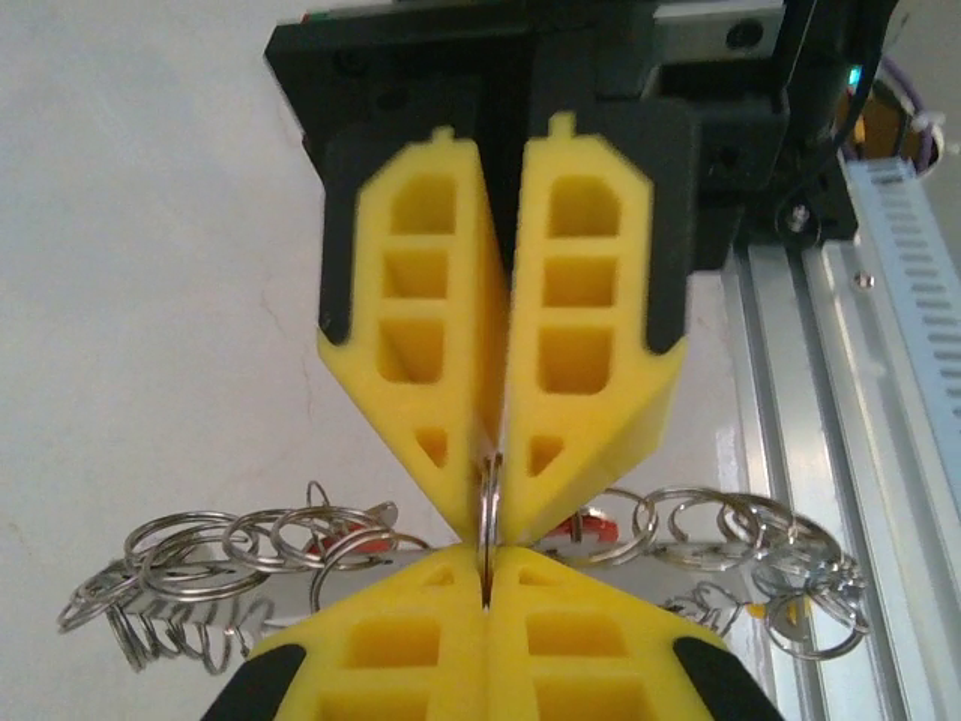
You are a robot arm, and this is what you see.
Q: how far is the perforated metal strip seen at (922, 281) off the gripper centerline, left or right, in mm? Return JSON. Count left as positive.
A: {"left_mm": -241}
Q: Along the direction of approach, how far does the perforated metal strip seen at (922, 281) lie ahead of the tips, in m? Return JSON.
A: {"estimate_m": 0.24}
